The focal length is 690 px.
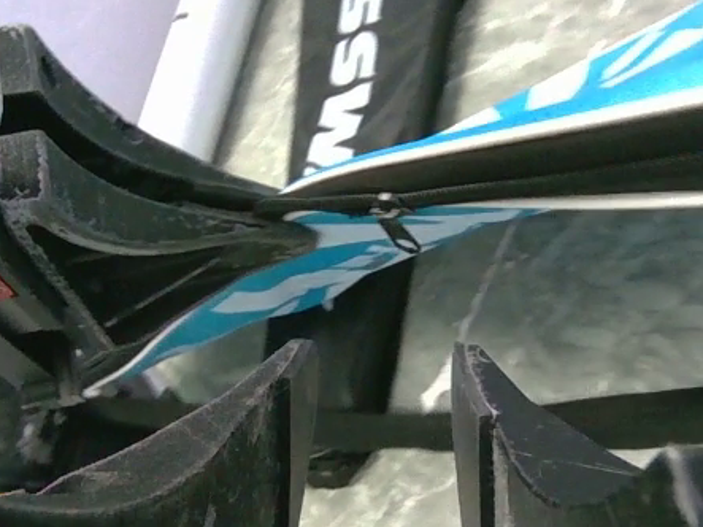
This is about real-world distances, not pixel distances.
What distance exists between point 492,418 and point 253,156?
49.4 cm

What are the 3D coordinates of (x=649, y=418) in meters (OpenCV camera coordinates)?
(0.121, 0.063, 0.268)

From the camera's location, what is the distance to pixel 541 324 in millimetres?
319

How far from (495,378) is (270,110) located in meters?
0.485

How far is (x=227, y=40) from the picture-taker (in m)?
0.599

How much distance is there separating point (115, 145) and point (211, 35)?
0.427m

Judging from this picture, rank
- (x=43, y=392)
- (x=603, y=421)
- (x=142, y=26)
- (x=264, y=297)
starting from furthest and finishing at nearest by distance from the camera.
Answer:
(x=142, y=26)
(x=264, y=297)
(x=603, y=421)
(x=43, y=392)

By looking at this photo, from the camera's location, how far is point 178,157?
0.215 metres

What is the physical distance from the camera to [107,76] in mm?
724

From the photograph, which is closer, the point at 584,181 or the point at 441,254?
the point at 584,181

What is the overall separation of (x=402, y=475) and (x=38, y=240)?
24.6 centimetres

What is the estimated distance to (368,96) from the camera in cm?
44.1

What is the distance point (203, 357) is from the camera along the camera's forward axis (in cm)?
52.2

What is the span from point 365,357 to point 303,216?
16.5 centimetres

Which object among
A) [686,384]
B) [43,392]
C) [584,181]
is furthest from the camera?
[686,384]

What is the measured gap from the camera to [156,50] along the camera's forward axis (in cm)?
74.0

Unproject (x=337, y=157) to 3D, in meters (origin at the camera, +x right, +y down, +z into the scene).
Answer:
(-0.008, -0.067, 0.440)

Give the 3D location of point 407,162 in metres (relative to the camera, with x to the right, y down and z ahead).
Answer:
(0.015, -0.026, 0.178)

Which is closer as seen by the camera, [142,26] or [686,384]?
[686,384]

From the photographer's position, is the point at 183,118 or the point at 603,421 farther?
the point at 183,118

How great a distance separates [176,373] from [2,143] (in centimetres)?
40.6

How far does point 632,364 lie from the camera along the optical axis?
281mm

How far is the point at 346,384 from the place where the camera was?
38.3 centimetres
